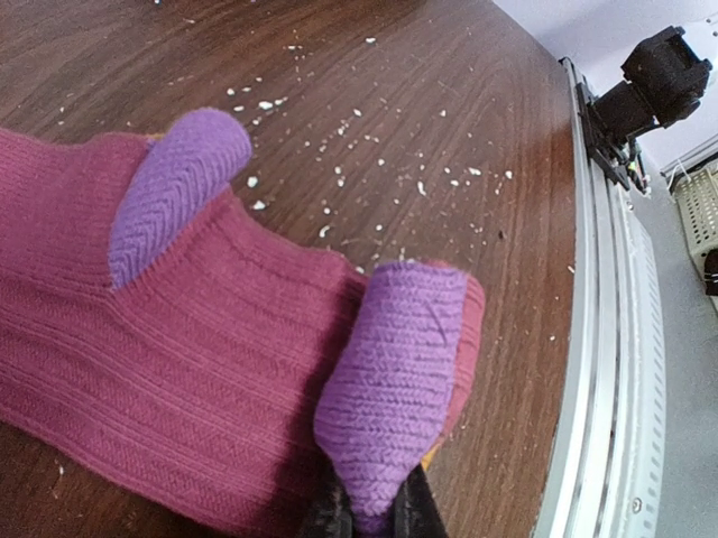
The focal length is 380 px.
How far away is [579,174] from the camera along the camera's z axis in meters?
0.274

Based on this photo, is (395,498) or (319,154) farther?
(319,154)

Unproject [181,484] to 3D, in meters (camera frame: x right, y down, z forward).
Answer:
(-0.041, 0.045, 0.067)

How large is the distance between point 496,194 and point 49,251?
19.3cm

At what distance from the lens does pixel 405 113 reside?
179 mm

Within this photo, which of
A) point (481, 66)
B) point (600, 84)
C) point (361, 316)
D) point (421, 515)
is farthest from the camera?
point (600, 84)

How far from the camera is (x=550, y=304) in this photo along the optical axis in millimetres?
180

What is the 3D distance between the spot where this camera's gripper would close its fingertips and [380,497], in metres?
0.023

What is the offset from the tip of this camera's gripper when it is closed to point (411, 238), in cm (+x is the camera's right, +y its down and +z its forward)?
(1.6, -6.9, 5.3)

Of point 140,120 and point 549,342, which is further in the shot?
point 549,342

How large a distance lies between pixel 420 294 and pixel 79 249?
0.081 m

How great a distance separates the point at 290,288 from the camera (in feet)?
0.322

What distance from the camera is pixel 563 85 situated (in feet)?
1.244

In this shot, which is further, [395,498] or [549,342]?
[549,342]

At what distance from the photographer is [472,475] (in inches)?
4.73

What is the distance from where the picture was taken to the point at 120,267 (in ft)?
0.227

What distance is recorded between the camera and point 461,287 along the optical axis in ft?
0.315

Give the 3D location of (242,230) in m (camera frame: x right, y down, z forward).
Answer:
(-0.035, -0.014, 0.099)

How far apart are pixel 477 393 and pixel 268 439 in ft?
0.278

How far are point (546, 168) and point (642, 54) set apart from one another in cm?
21.5

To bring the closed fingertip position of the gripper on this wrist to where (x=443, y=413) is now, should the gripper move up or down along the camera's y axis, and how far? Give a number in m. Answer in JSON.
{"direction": "up", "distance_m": 0.021}

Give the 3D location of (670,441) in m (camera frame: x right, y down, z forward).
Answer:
(0.226, 0.121, 0.203)

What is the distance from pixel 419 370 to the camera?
0.271 feet

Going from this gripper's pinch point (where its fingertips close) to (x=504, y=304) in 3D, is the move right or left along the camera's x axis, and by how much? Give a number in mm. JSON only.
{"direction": "right", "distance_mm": 59}

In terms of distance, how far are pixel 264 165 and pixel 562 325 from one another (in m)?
0.162

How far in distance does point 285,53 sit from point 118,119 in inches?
3.44

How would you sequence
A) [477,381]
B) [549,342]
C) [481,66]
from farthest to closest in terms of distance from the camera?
[481,66]
[549,342]
[477,381]
